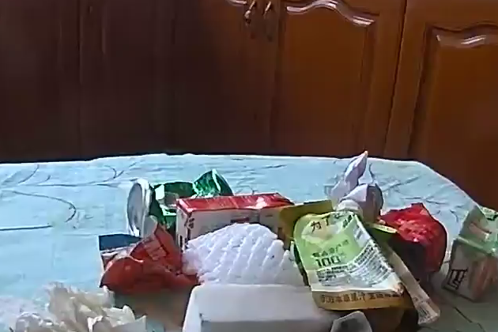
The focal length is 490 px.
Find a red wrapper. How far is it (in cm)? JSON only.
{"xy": [151, 264], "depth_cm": 30.3}
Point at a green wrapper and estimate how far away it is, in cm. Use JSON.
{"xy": [213, 179], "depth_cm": 40.4}
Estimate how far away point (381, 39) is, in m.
0.976
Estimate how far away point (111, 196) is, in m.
0.466
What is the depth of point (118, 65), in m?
1.580
